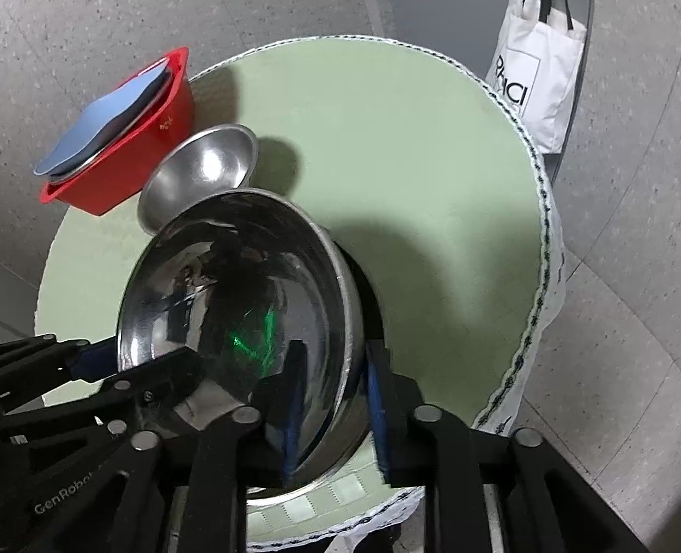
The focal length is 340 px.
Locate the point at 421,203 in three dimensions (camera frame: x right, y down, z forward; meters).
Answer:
(0.057, -0.051, 0.228)

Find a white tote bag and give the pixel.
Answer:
[537,80]

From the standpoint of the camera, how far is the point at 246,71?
38.8cm

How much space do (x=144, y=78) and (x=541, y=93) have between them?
846 mm

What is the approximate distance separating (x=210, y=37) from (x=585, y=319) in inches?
64.41

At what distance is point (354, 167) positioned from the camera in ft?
0.839

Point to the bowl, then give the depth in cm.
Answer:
[236, 330], 15.8 cm

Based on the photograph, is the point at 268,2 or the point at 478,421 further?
the point at 268,2

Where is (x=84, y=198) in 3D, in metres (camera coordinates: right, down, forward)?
(-0.283, -0.085, 0.287)

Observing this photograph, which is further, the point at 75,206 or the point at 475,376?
the point at 75,206

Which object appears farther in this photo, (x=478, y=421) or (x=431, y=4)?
(x=431, y=4)

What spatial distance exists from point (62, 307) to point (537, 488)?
0.422 metres

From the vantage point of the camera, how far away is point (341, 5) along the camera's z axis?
1031mm

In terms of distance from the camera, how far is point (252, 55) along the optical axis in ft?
1.348

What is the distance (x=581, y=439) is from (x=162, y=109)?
1.282 metres

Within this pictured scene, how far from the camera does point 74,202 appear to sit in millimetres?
283

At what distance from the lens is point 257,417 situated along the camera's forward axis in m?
0.072

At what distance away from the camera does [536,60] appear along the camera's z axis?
59.1 centimetres

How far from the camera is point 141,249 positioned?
281 millimetres
